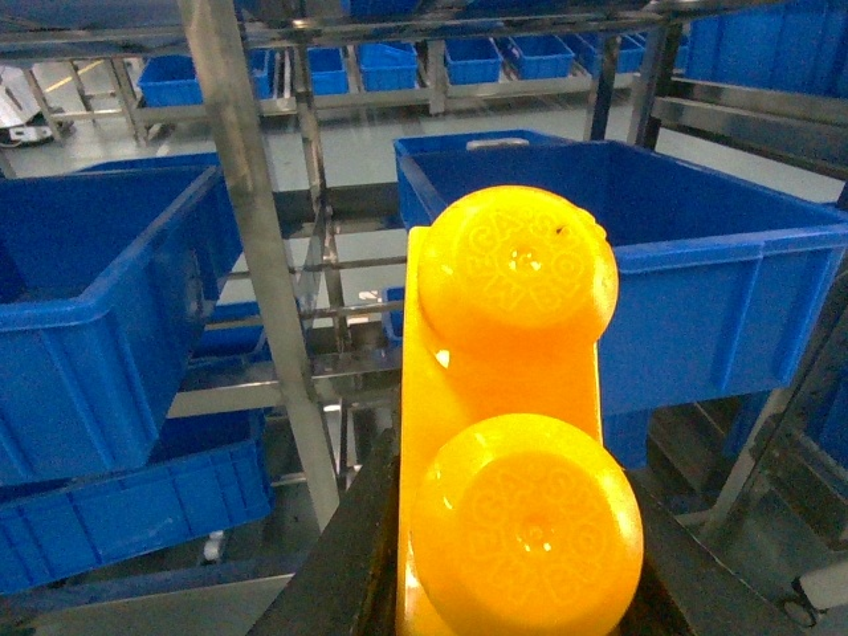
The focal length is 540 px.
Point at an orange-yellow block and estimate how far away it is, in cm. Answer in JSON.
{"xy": [520, 535], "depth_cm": 6.2}
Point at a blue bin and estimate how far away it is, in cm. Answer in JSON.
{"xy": [204, 484], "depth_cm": 86.6}
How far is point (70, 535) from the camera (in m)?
0.82
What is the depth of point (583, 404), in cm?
7.9
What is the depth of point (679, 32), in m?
1.02
